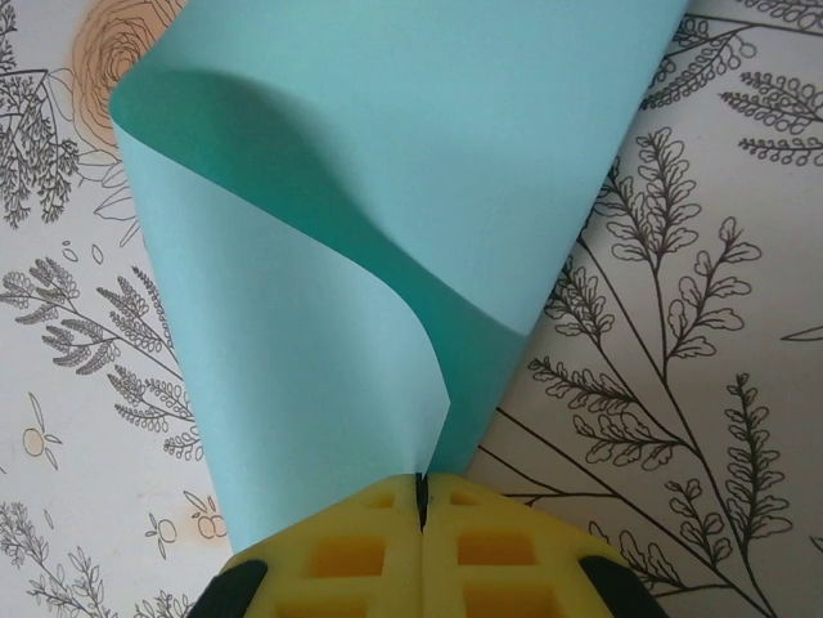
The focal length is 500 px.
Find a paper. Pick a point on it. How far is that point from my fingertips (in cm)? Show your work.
Where the fingertips would meet: at (421, 500), depth ≈ 9.3 cm
Paper: at (364, 177), depth ≈ 9.1 cm
Ahead = object depth - fingertip depth = 9.1 - 9.3 = -0.2 cm
Right of the fingertips ≈ -1.0 cm
Down from the fingertips ≈ -5.9 cm
Distance = sqrt(ahead^2 + right^2 + down^2) = sqrt((-0.2)^2 + (-1.0)^2 + (-5.9)^2) = 6.0 cm
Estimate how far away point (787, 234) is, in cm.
7.4
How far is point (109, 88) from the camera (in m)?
0.124
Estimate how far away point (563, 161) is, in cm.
8.0
